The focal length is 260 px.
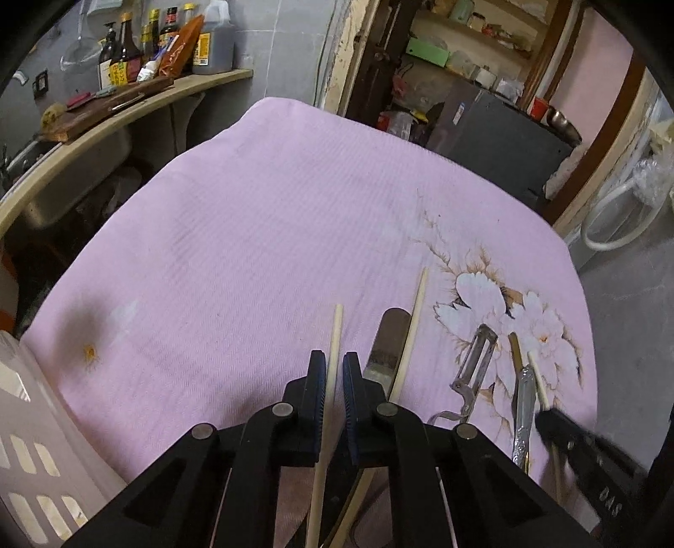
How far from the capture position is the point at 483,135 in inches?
26.54

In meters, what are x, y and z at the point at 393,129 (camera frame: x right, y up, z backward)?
(0.338, 0.916, -1.209)

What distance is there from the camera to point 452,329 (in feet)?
0.502

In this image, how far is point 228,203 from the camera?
168 mm

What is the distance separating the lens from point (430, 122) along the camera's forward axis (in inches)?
45.79

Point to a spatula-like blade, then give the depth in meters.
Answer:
(390, 337), 0.141 meters

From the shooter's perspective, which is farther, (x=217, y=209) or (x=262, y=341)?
(x=217, y=209)

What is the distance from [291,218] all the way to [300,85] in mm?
549

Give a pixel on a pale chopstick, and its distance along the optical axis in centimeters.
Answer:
[336,337], 13.5 centimeters

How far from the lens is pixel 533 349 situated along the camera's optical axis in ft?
0.524

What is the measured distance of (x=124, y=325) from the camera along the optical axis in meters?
0.109

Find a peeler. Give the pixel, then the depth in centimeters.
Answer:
(476, 363), 14.2 centimeters

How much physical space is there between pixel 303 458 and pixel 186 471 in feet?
0.112

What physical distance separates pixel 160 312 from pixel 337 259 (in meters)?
0.111

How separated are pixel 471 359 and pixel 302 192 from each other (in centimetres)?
16.9

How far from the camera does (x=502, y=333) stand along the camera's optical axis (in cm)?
16.1

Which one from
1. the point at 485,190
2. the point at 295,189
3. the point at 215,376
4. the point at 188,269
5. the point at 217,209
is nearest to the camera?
the point at 215,376

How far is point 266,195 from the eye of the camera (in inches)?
7.08

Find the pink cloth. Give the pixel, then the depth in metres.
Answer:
[253, 235], 0.159 metres

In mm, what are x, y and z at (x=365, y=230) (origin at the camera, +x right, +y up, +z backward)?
(24, 46, -184)

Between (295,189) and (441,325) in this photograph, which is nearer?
(441,325)
